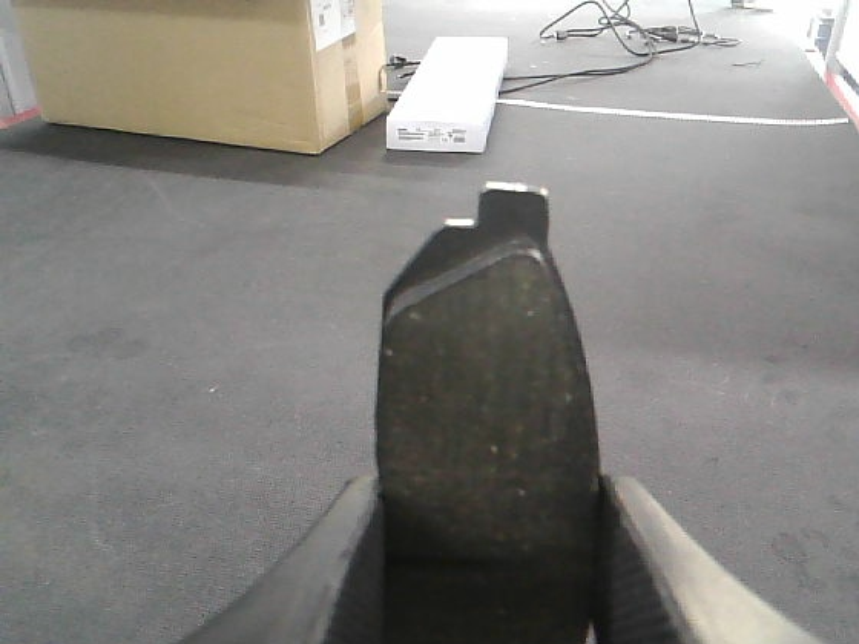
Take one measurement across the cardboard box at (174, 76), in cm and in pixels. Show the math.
Physical span: about 48.9 cm
Opposite edges: (34, 76), (379, 76)
Span in pixels = 379 - 34 = 345 px
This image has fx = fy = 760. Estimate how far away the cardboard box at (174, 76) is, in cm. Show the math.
Distance from the camera = focal length * physical span / span in pixels = 760 * 48.9 / 345 = 107.7 cm
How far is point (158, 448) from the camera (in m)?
0.520
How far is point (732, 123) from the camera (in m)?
1.189
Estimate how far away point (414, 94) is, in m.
1.139
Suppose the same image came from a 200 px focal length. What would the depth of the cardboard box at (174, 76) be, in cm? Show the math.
Distance from the camera = focal length * physical span / span in pixels = 200 * 48.9 / 345 = 28.3 cm
